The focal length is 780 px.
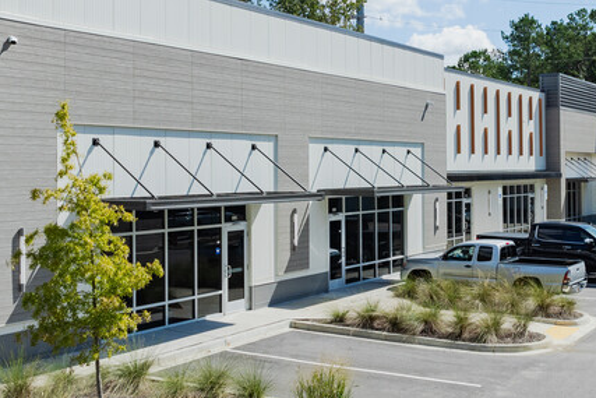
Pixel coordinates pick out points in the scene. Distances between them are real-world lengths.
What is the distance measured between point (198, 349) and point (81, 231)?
6.00 meters

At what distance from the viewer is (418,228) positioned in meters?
26.4

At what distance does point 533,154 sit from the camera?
129 feet

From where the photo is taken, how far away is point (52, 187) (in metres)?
14.7

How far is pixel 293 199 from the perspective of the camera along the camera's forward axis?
18600 millimetres

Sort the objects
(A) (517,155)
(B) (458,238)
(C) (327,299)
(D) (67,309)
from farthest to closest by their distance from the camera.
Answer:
(A) (517,155) → (B) (458,238) → (C) (327,299) → (D) (67,309)

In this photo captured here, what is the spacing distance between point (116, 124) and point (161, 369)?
495 cm

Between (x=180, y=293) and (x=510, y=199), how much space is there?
23.1 meters

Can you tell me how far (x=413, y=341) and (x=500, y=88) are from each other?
22.0m

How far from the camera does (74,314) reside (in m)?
10.3

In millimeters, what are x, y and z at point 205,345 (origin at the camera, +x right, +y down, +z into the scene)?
(-1811, 2912, 15904)

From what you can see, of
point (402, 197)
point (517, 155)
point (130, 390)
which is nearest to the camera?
point (130, 390)

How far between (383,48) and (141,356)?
45.2ft

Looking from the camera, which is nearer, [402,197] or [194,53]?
[194,53]

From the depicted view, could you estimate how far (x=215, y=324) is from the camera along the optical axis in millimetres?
17734

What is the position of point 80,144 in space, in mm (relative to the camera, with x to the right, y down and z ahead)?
(-4117, -1046, 15249)

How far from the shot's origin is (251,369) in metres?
14.0

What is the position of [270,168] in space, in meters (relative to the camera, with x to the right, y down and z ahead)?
(-0.69, -0.79, 20.02)

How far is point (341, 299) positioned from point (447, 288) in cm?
310

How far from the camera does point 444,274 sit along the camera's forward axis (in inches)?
826

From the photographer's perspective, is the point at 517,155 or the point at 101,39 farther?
the point at 517,155

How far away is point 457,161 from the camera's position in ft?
103

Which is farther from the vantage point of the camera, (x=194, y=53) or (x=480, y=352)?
(x=194, y=53)
